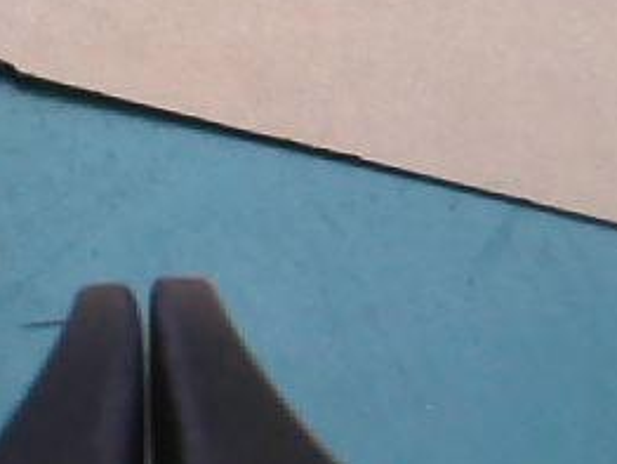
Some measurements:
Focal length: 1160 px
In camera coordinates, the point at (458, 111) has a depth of 27.6cm.
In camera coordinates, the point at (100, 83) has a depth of 25.9cm.
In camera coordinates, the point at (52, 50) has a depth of 26.0cm.
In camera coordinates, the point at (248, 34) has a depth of 27.2cm.
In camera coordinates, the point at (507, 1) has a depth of 29.0cm.
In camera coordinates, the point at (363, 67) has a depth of 27.5cm.
